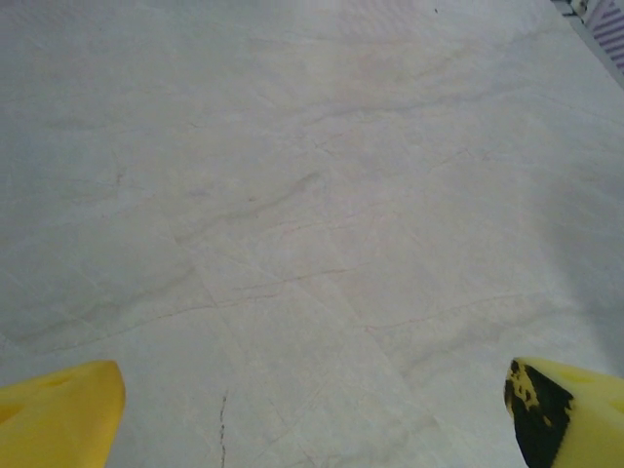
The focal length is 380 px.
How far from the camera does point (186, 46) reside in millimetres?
316

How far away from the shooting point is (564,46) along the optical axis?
1.040 ft

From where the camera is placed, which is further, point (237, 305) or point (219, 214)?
point (219, 214)

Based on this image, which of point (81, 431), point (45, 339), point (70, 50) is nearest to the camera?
point (81, 431)

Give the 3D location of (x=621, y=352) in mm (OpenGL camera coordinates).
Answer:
(151, -56, -182)

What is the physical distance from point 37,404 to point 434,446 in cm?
15.0

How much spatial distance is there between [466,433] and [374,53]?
0.28 metres

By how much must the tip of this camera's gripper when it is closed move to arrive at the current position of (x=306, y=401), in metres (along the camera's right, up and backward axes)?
(-0.002, -0.039, -0.078)

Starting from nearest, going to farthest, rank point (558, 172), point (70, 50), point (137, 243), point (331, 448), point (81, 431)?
point (81, 431)
point (331, 448)
point (137, 243)
point (558, 172)
point (70, 50)

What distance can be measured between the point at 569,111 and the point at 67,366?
35.1cm

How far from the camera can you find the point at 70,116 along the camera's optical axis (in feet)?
0.89

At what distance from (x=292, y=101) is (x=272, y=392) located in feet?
0.65

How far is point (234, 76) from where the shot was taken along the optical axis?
0.964 ft

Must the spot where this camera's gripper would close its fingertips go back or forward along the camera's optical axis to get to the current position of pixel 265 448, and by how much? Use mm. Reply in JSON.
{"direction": "forward", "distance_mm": 68}

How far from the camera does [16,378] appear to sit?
17.5 centimetres

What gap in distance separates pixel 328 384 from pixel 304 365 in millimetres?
14

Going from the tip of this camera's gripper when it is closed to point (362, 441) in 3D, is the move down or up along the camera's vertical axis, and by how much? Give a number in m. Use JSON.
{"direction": "down", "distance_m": 0.053}

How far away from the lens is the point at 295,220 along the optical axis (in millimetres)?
222

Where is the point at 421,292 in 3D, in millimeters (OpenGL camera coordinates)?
(59, -30, -198)

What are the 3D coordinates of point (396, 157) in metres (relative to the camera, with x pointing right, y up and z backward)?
(0.058, 0.051, -0.249)

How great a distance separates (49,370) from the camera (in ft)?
0.58

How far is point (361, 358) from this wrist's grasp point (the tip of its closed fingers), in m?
0.09

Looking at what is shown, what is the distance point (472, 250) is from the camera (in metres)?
0.21

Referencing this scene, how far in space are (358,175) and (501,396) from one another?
0.14 m

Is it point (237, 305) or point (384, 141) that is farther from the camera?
point (384, 141)

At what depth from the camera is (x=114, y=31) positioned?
328 mm

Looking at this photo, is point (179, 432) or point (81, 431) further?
point (179, 432)
